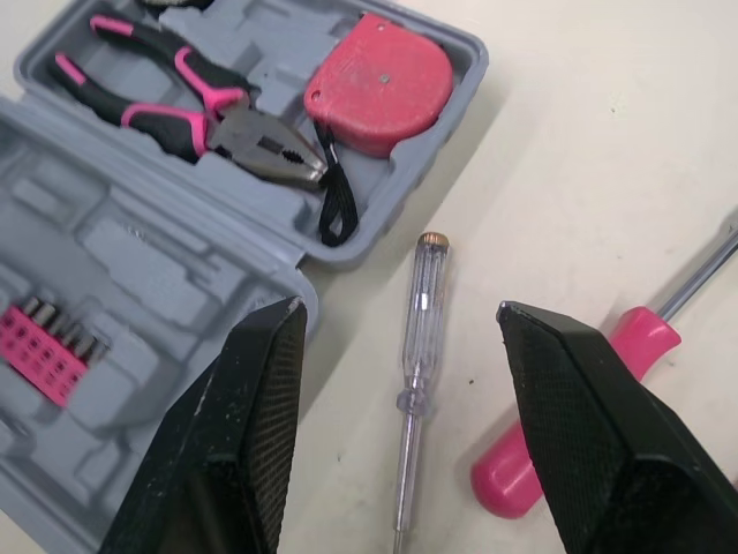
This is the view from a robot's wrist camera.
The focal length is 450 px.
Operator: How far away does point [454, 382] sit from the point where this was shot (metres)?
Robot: 0.169 metres
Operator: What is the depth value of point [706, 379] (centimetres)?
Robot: 16.0 centimetres
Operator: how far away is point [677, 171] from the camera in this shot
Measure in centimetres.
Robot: 18.9 centimetres
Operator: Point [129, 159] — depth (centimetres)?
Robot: 19.3 centimetres
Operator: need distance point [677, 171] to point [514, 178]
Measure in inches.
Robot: 2.7 inches
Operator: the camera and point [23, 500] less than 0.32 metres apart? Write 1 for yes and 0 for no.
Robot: 1
